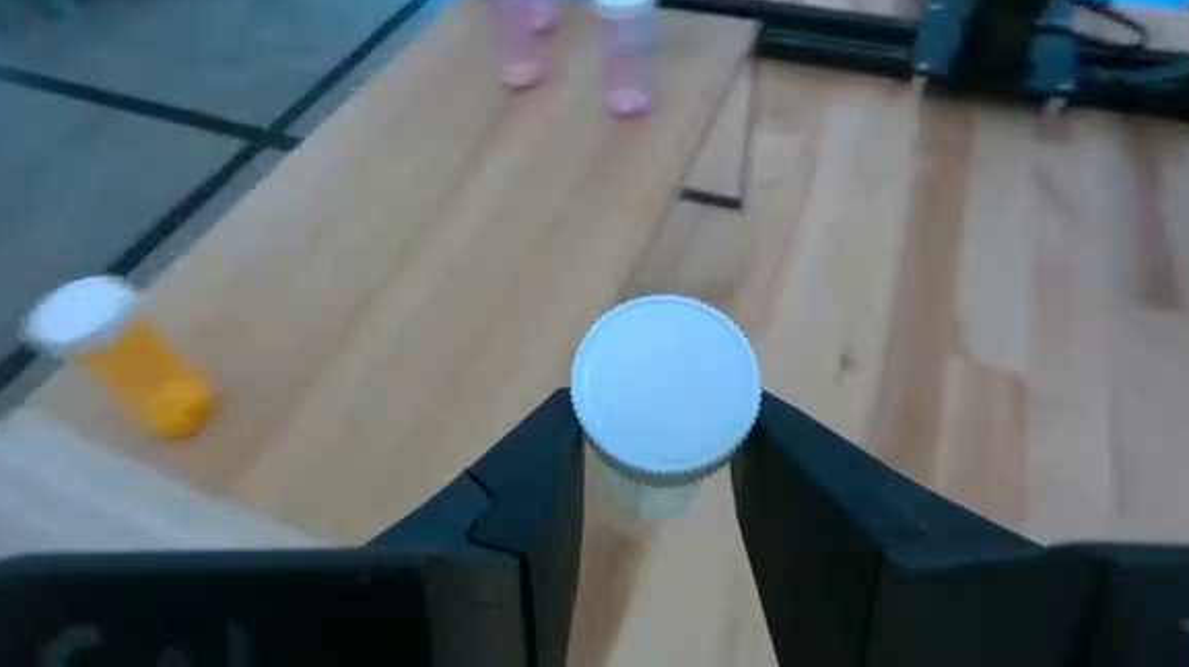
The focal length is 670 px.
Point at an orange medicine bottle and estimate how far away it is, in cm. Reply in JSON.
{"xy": [87, 328], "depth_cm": 19.6}
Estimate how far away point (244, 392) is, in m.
0.249
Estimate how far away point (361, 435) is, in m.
0.234
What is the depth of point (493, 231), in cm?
29.6
